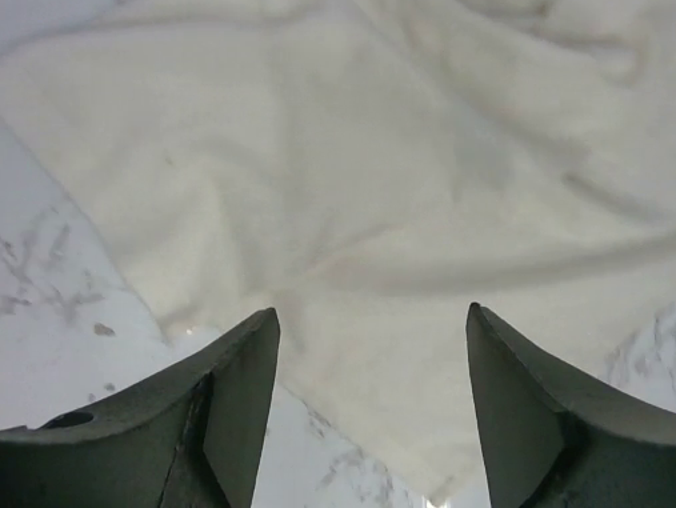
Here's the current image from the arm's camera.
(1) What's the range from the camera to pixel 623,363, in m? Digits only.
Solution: 0.326
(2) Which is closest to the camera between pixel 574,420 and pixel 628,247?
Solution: pixel 574,420
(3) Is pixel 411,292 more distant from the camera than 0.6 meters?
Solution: No.
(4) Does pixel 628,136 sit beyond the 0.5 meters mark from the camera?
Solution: No.
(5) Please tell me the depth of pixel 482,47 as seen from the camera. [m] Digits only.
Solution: 0.265
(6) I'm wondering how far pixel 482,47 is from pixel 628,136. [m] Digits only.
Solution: 0.102
